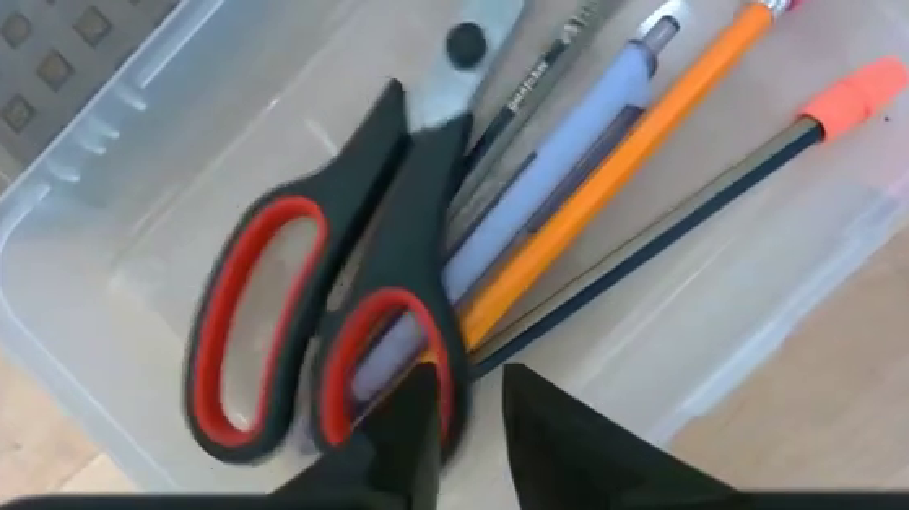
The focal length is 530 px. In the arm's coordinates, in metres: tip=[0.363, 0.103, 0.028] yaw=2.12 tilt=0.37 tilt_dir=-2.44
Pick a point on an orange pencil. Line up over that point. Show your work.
Orange pencil: at (545, 246)
Going straight down, the gripper lands at: (473, 384)
Error right in the image ~ 0.018 m
Error up in the image ~ 0.032 m
Image right, in the arm's axes = (cos(yaw), sin(yaw)) = (cos(2.12), sin(2.12)) = (-0.522, 0.853)
Image up, in the arm's axes = (-sin(yaw), cos(yaw)) = (-0.853, -0.522)
Move = error right * image right + error up * image up = 0.018 * (-0.522, 0.853) + 0.032 * (-0.853, -0.522) = (-0.037, -0.001) m
Goal = tip + move = (0.363, 0.103) + (-0.037, -0.001) = (0.326, 0.102) m
Distance to move = sqrt((-0.037)**2 + (-0.001)**2) = 0.037 m
Lined up before the move (within 0.02 m)? 0.037 >= 0.02, so no
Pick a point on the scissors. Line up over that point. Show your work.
Scissors: at (397, 164)
Going straight down, the gripper lands at: (473, 384)
Error right in the image ~ -0.018 m
Error up in the image ~ 0.052 m
Image right, in the arm's axes = (cos(yaw), sin(yaw)) = (cos(2.12), sin(2.12)) = (-0.522, 0.853)
Image up, in the arm's axes = (-sin(yaw), cos(yaw)) = (-0.853, -0.522)
Move = error right * image right + error up * image up = -0.018 * (-0.522, 0.853) + 0.052 * (-0.853, -0.522) = (-0.035, -0.042) m
Goal = tip + move = (0.363, 0.103) + (-0.035, -0.042) = (0.328, 0.061) m
Distance to move = sqrt((-0.035)**2 + (-0.042)**2) = 0.055 m
Lined up before the move (within 0.02 m)? 0.055 >= 0.02, so no
